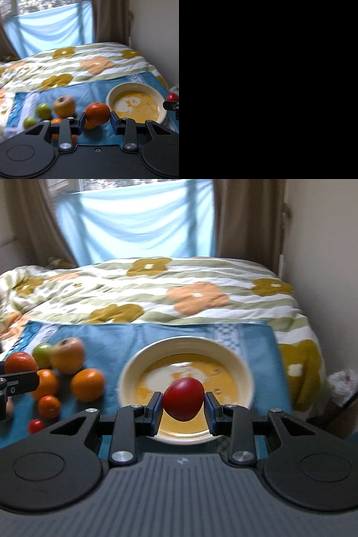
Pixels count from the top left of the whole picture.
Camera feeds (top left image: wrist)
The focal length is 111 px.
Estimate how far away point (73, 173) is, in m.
0.040
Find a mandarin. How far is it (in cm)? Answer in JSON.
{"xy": [97, 113], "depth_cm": 13.5}
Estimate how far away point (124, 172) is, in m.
0.041
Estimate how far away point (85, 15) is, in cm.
133.8
